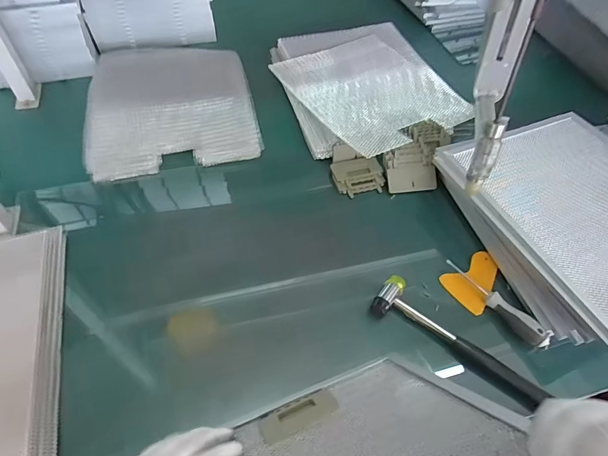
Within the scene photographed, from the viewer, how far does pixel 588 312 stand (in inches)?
18.01

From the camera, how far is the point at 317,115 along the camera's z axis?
708mm

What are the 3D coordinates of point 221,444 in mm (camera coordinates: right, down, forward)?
(-81, 211, 379)

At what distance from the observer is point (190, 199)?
4.050ft

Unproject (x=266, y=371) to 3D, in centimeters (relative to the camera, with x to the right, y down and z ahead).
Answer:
(-7.1, 26.9, 72.8)

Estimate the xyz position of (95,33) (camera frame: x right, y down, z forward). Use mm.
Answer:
(-432, -402, 804)

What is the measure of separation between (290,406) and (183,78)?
2.033 ft

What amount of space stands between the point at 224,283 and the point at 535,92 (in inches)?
36.78

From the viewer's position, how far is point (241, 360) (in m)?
0.743

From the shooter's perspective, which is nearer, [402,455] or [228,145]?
[402,455]

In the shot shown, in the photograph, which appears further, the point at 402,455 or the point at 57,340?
the point at 57,340

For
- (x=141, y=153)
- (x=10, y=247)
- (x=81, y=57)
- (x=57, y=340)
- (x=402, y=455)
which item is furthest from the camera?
(x=81, y=57)

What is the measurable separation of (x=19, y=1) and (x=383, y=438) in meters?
0.861

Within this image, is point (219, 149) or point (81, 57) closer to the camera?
point (219, 149)

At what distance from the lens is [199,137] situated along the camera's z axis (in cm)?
66.9

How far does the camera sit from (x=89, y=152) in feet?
2.069

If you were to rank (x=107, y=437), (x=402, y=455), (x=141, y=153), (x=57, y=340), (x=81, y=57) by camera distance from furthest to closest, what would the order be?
(x=107, y=437), (x=81, y=57), (x=141, y=153), (x=57, y=340), (x=402, y=455)

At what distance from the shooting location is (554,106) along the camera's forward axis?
950mm

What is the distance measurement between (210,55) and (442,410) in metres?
0.764

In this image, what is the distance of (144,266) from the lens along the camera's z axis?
3.155ft

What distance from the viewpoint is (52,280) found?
516mm

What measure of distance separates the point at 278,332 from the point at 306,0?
2.948ft

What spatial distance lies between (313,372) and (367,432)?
0.347 metres
